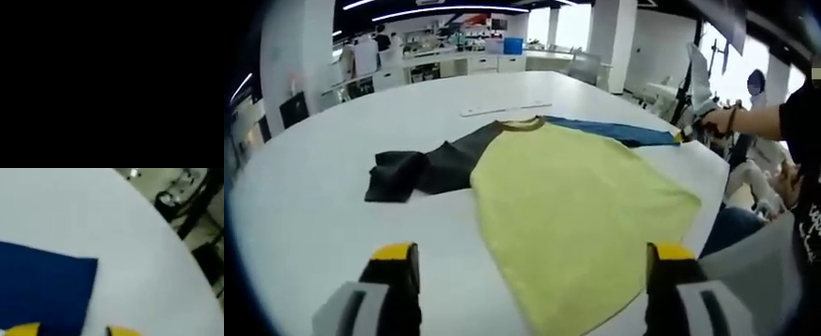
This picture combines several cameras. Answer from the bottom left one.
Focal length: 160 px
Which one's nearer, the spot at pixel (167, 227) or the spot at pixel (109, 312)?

The spot at pixel (109, 312)

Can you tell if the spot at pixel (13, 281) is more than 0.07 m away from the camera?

Yes

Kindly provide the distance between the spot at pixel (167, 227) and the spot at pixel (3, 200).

Approx. 0.280 m

